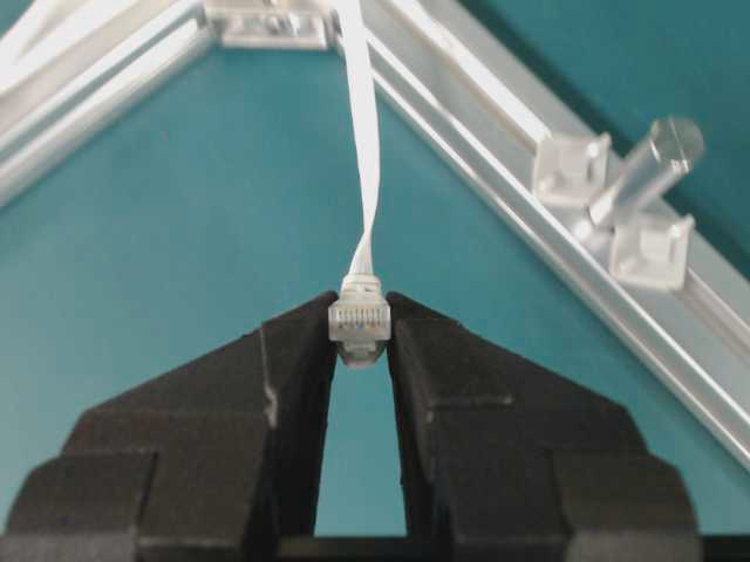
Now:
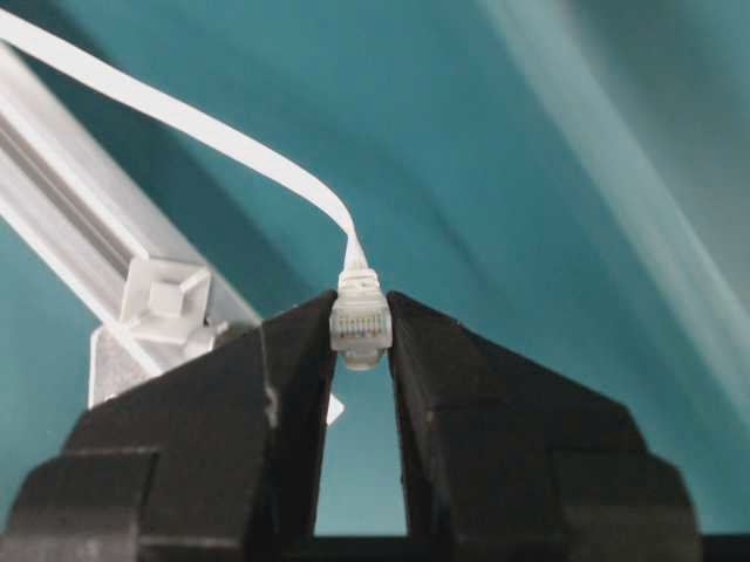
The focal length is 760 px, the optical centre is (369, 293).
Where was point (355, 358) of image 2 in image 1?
moved
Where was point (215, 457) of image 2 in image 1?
on the gripper
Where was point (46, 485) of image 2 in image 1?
on the gripper
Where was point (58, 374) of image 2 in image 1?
out of view
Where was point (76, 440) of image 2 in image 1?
on the gripper
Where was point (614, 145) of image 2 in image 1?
out of view
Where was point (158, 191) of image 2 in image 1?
out of view
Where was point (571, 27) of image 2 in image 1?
out of view
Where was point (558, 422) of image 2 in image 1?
on the gripper
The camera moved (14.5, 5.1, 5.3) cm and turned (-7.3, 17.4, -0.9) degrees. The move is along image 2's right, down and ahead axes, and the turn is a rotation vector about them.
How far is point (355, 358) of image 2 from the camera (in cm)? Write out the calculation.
Same point in image 1: it moved, so can't triangulate
Depth by eye ~ 15.3 cm
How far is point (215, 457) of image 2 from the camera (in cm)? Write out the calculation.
Same point in image 1: it moves with the camera, so can't triangulate
Depth by eye ~ 7.6 cm
